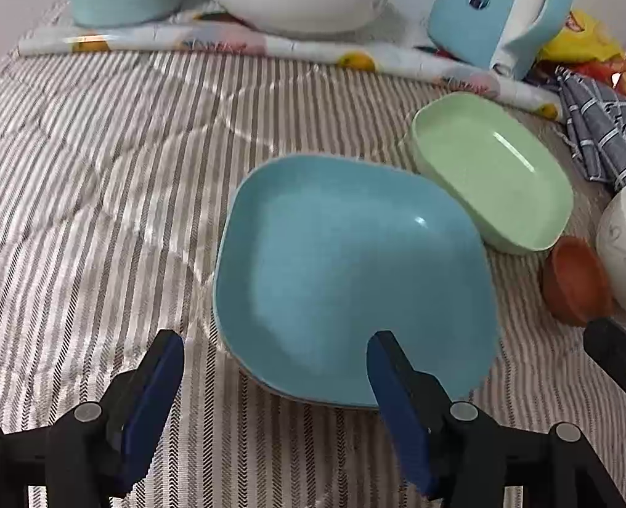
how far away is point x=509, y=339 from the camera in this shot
22.2cm
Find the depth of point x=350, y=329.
19.5cm
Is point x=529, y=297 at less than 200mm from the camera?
no
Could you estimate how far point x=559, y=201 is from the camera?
27.0cm
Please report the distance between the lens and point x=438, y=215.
22.3cm
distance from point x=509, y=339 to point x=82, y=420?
23.9cm
